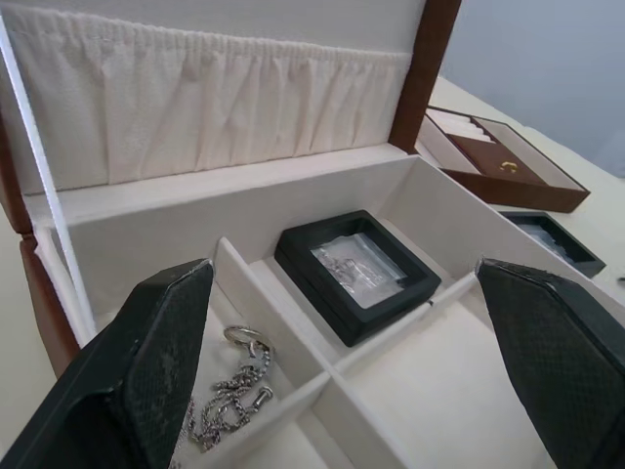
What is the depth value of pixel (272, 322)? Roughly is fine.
16 cm
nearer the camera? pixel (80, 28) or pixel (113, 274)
Pixel (80, 28)
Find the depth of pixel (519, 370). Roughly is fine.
8 cm
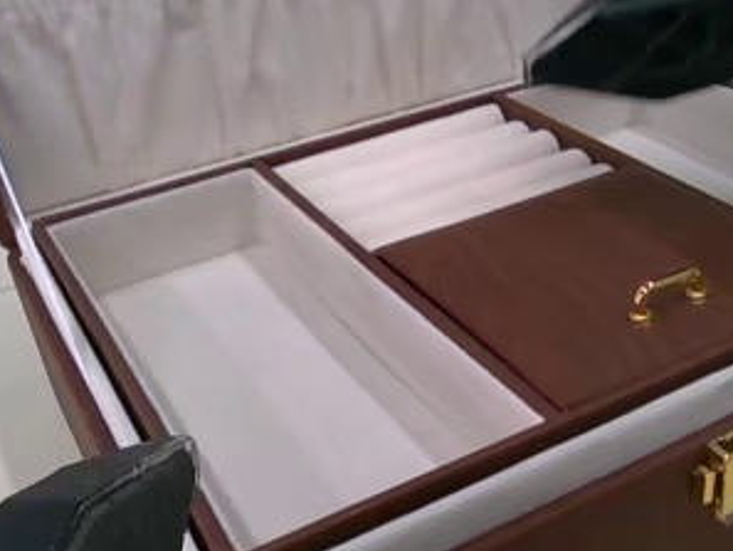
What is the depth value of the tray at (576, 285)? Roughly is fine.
21 cm
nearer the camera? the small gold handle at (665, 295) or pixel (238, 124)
The small gold handle at (665, 295)
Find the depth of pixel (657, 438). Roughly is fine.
17 cm
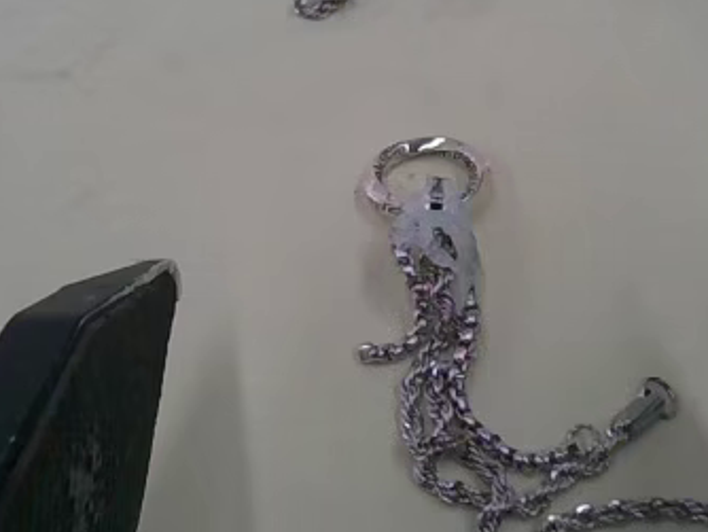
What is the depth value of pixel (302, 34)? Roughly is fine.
17 cm
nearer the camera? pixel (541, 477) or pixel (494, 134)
Pixel (541, 477)
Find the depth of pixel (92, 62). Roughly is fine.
17 cm
